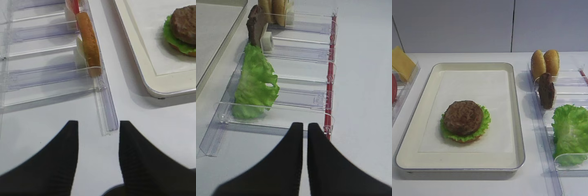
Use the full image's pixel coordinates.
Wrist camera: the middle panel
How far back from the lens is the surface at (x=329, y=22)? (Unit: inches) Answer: 19.6 in
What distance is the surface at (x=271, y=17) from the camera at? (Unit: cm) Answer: 43.6 cm
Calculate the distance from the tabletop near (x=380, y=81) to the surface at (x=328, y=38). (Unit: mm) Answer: 162 mm
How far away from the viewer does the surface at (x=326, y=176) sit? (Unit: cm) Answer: 6.4 cm
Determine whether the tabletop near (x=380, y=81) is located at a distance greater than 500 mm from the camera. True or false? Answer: False
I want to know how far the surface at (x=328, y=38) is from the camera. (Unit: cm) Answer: 46.0 cm
